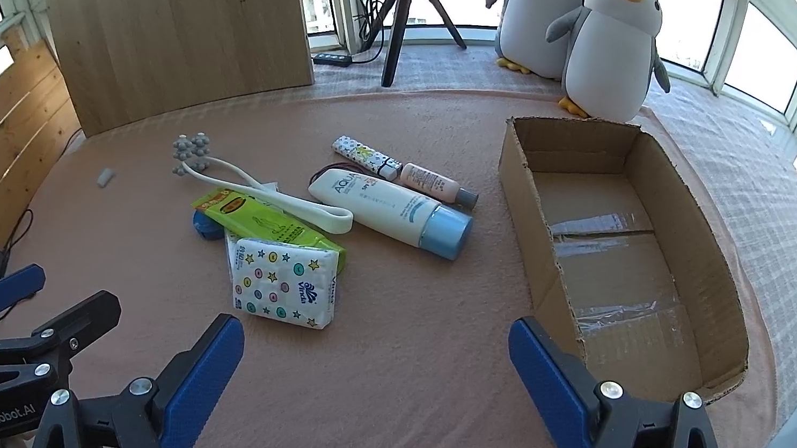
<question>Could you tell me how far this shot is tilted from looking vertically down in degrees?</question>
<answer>38</answer>
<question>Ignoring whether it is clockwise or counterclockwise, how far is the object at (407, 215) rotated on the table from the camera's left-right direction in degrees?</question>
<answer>29</answer>
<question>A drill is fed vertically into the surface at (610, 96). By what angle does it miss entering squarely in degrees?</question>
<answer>89</answer>
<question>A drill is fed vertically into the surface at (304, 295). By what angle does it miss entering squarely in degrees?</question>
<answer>41</answer>
